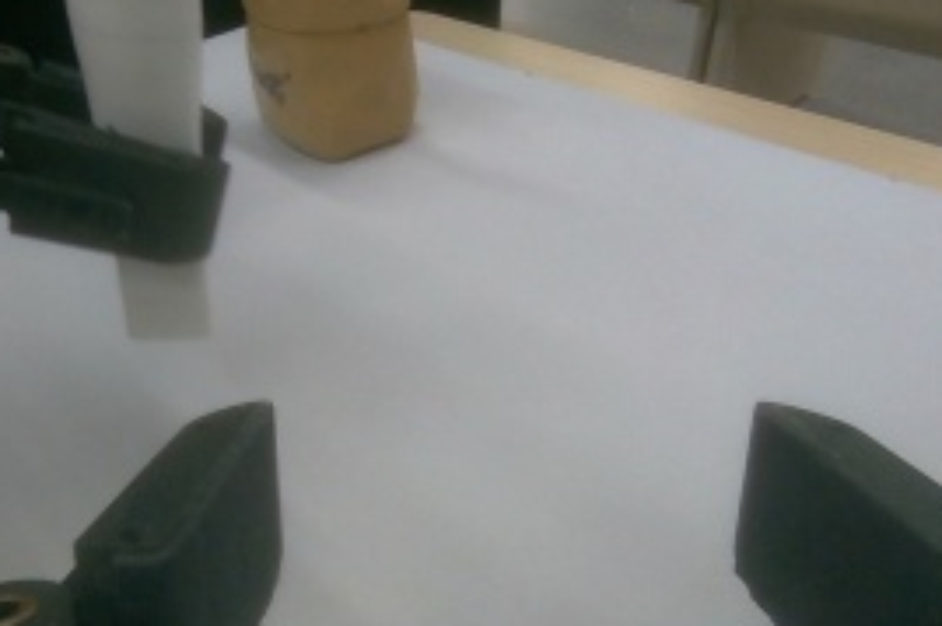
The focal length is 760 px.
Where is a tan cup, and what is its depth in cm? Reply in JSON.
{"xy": [334, 71], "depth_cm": 32.8}
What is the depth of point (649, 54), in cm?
228.5
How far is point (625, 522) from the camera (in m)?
0.201
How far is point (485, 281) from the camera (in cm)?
28.3
